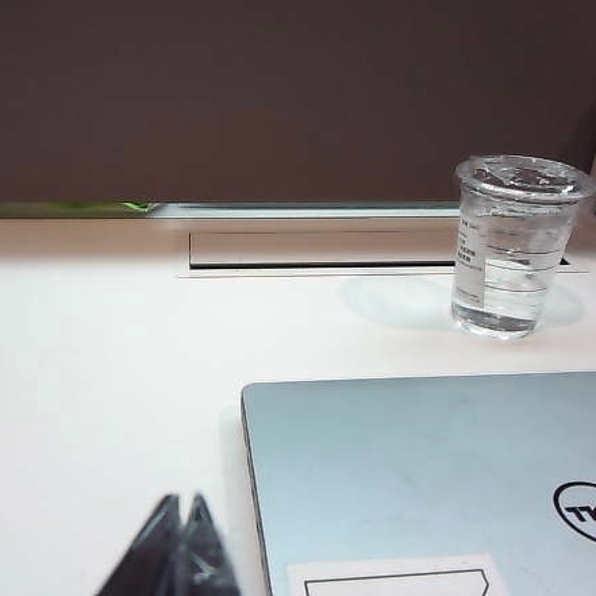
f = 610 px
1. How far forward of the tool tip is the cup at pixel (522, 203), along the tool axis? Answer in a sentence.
The approach-axis offset between the TCP and the cup at pixel (522, 203) is 12.8 in.
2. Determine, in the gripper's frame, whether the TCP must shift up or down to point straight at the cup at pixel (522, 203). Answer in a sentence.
In gripper coordinates, the vertical direction toward the cup at pixel (522, 203) is down.
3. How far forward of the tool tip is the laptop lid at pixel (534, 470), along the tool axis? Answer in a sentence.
The approach-axis offset between the TCP and the laptop lid at pixel (534, 470) is 6.5 in.
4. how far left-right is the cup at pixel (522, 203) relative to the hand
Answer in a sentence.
The left/right displacement of the cup at pixel (522, 203) relative to the tool tip is 7.6 in to the right.
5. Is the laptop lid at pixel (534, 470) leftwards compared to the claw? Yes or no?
No.
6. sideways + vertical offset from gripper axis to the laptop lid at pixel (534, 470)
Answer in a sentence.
In the end effector's frame, pointing the fingers straight at the laptop lid at pixel (534, 470) calls for a shift of 6.2 in to the right and 6.4 in down.
